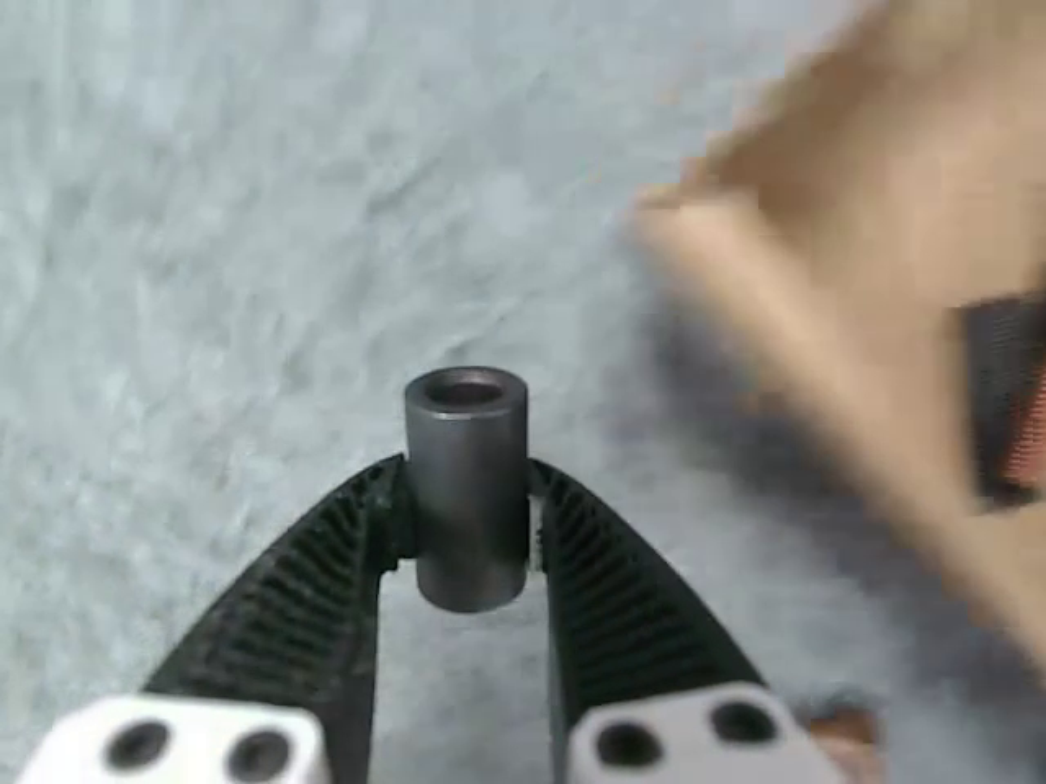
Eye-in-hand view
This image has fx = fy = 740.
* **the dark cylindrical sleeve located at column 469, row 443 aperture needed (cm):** 2
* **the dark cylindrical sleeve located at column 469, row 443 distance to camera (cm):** 12
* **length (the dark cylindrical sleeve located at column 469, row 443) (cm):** 4
